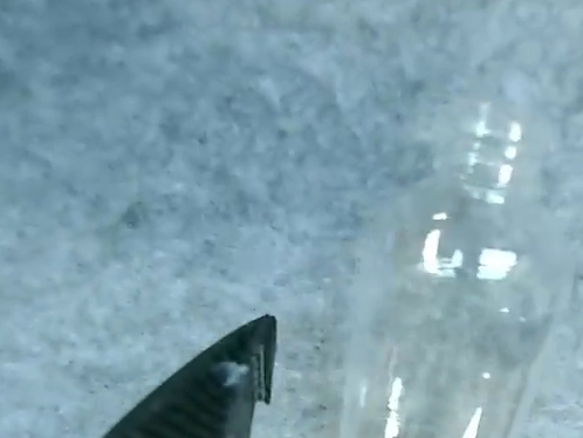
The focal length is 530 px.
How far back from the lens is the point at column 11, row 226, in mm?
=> 138 millimeters
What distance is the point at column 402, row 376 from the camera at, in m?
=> 0.145 meters
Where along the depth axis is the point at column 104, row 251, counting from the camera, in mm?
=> 138 millimeters
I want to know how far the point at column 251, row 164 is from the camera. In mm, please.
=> 124 millimeters
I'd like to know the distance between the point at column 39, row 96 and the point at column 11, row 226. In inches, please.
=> 1.4 inches
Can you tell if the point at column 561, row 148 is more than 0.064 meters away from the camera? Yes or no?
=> yes
